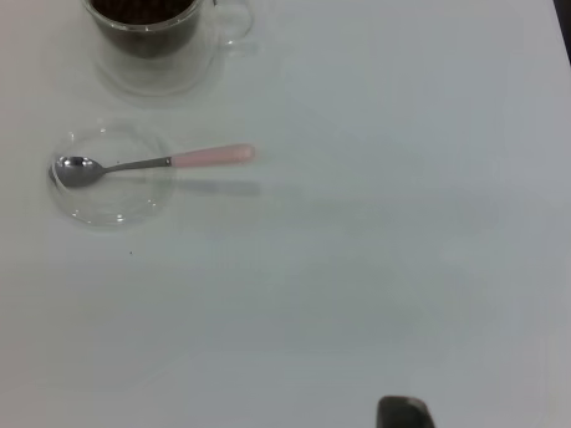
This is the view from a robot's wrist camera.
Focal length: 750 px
Pick the farther one: the spot at (371, 237) or the spot at (16, 27). The spot at (16, 27)
Which is closer: the spot at (526, 112), the spot at (304, 305)? The spot at (304, 305)
Is the spot at (340, 244) more than 40 in from where the picture was taken? Reply YES or NO. NO
How far does the camera sit from the spot at (238, 105)? A rough figure will do. 23 in
What's the as-the-crow-flies distance from the spot at (526, 112) to the spot at (453, 174)? A rough figure will do. 3 in
